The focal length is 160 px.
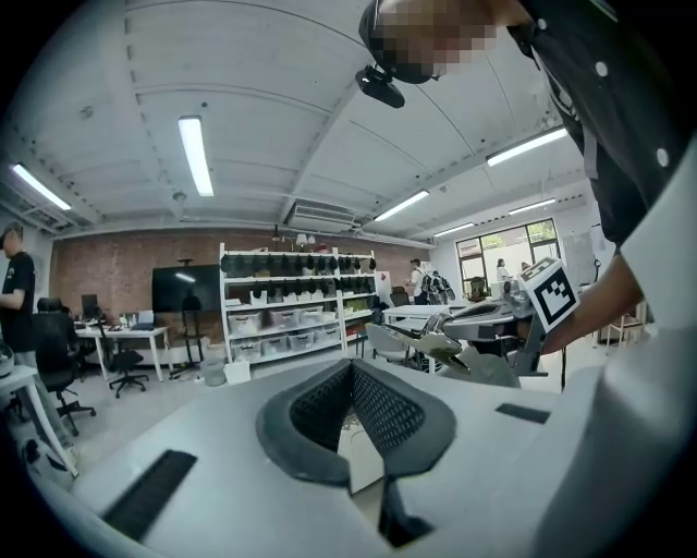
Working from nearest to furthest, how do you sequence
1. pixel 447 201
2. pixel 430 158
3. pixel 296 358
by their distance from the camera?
pixel 430 158 → pixel 296 358 → pixel 447 201

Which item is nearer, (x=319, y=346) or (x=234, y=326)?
(x=234, y=326)

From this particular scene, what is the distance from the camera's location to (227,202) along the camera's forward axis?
2392 mm

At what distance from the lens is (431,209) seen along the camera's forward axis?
3.643m

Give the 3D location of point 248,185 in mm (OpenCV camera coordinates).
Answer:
(-1589, -1457, 2139)

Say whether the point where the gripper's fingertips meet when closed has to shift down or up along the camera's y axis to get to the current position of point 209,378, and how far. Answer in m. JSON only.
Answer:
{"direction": "down", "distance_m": 1.276}

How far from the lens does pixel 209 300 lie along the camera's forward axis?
2.128 m

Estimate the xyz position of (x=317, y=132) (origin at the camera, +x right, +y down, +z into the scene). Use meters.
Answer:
(-0.369, -1.645, 1.470)

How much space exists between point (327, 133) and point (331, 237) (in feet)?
8.531

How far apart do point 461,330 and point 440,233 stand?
529.6cm

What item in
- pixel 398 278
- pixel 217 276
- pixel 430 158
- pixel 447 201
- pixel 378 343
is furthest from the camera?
pixel 398 278

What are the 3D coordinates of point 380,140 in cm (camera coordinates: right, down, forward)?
(37.1, -170.3, 165.0)

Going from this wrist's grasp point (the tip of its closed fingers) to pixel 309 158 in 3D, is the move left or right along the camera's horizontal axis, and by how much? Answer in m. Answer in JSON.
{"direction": "left", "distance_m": 0.502}

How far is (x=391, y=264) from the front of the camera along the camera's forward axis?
490.5 cm

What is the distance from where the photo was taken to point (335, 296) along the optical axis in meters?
3.125

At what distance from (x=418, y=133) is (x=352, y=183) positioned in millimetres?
1313

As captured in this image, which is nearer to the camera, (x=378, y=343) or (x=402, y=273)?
(x=378, y=343)

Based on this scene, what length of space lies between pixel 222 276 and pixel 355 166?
254.4 cm

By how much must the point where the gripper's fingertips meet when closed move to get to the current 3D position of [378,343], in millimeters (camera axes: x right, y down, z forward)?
(272, 597, 1451)

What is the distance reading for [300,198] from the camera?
8.809ft

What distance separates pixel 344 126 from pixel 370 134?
1.075 feet

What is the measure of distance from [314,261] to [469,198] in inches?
145.34

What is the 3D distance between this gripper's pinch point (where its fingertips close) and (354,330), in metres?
3.435

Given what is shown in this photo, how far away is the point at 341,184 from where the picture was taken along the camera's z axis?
2.552m

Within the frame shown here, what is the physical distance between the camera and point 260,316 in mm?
2461

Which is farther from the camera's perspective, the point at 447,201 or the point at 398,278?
the point at 398,278

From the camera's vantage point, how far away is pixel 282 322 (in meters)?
2.462
